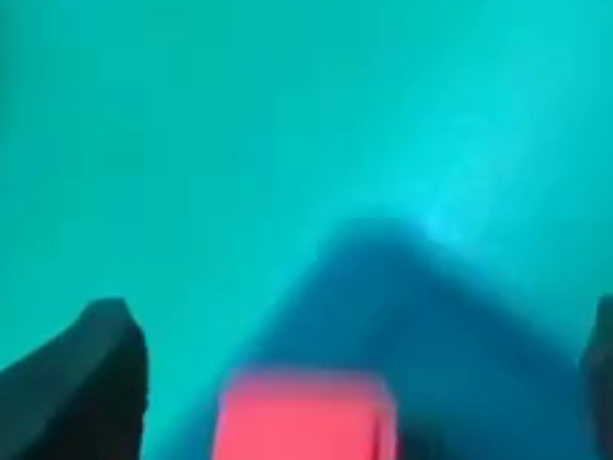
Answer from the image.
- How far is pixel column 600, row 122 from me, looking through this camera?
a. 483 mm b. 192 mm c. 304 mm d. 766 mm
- c. 304 mm
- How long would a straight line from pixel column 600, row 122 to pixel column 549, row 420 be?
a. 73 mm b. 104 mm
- b. 104 mm
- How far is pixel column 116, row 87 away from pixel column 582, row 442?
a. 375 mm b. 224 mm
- b. 224 mm
